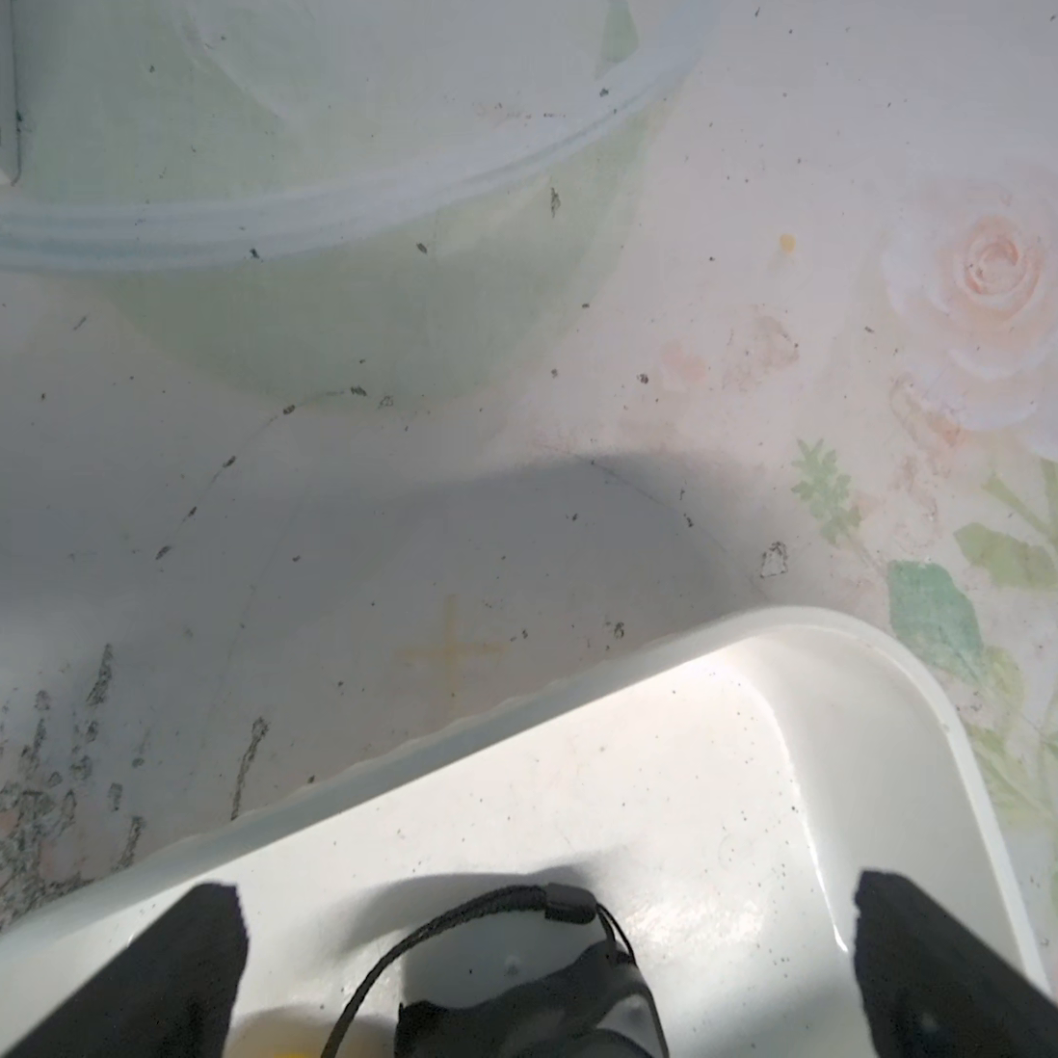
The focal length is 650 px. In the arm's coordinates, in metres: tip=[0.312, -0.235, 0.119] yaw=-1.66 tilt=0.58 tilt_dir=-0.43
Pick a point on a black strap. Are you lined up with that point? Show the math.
Black strap: pixel (569, 903)
Where the gripper would land: (470, 725)
Gap right in the picture ≈ 0.031 m
Gap up in the picture ≈ -0.050 m
Picture right, in the arm's axes = (cos(yaw), sin(yaw)) = (cos(-1.66), sin(-1.66)) = (-0.089, -0.996)
Picture up, in the arm's axes = (-sin(yaw), cos(yaw)) = (0.996, -0.089)
Move = gap right × picture right + gap up × picture up = 0.031 × (-0.089, -0.996) + (-0.050) × (0.996, -0.089) = (-0.053, -0.026) m
Target = tip + move = (0.312, -0.235) + (-0.053, -0.026) = (0.259, -0.261) m
Length of the move = √((-0.053)² + (-0.026)²) = 0.059 m
Lined up (within 0.02 m)? 0.059 ≥ 0.02, so no
